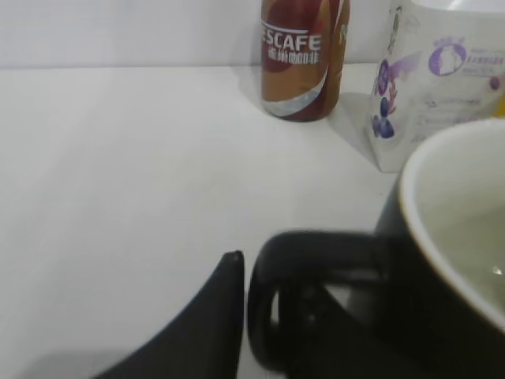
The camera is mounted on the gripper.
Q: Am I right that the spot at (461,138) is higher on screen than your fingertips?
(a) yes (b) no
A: (a)
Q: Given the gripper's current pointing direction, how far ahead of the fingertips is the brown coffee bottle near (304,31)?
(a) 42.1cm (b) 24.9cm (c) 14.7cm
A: (c)
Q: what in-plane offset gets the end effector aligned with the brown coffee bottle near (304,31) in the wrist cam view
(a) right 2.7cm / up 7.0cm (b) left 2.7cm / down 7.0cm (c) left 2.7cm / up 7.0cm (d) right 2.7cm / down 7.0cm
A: (a)
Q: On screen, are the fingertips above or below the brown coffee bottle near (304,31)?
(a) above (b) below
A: (b)
